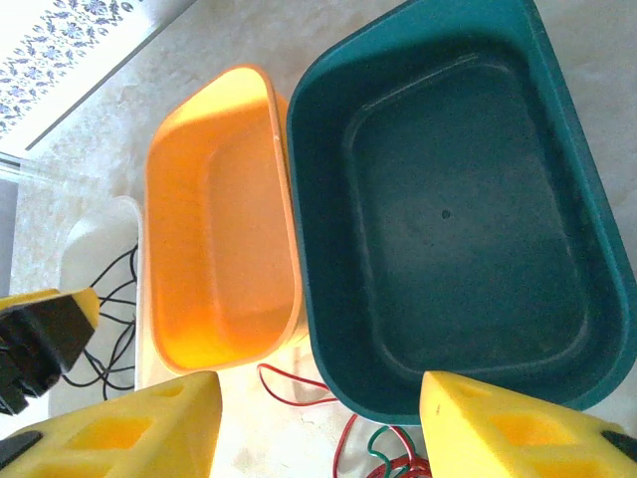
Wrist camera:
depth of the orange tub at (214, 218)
16 in.
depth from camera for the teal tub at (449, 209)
11 in.
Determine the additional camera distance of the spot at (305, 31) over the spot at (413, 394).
6 in.
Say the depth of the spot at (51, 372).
11 in.
